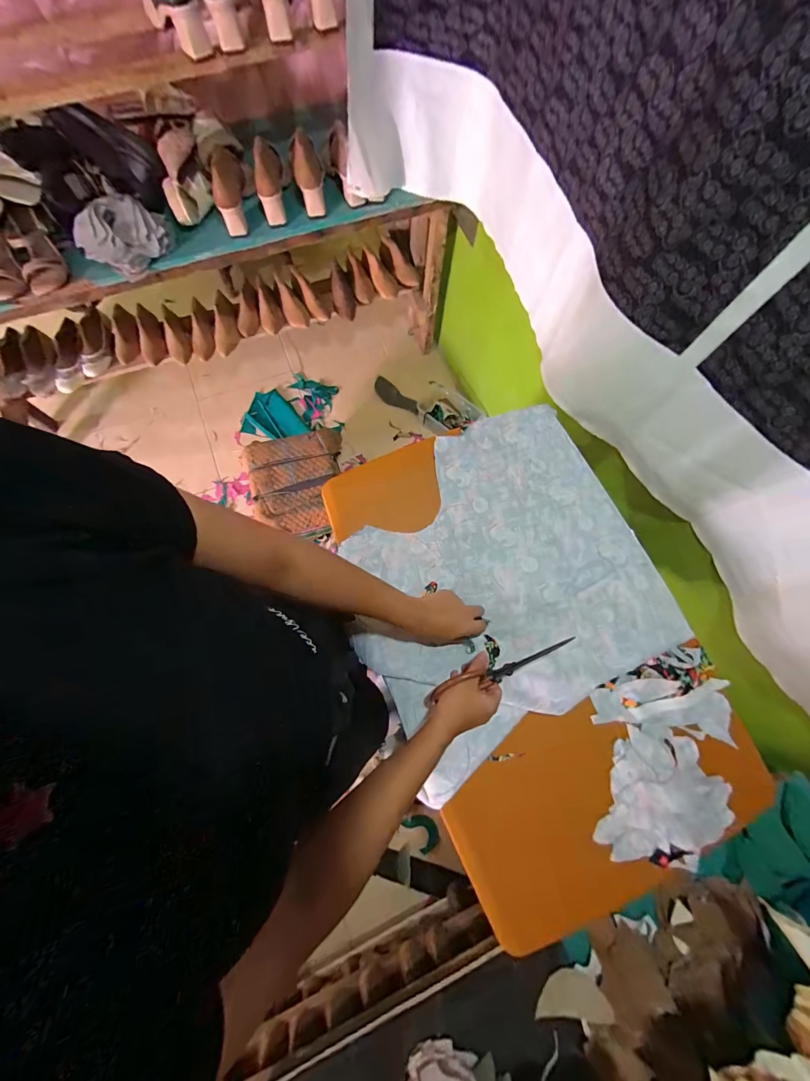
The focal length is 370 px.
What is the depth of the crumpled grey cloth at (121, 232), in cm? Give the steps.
Opposite edges: (81, 210), (158, 259)
Real size ≈ 21.6 cm
Size in the image = sqrt((158 - 81)^2 + (259 - 210)^2) = 91 px
Distance = focal length * real size / size in the image = 370 * 21.6 / 91 = 87.8 cm
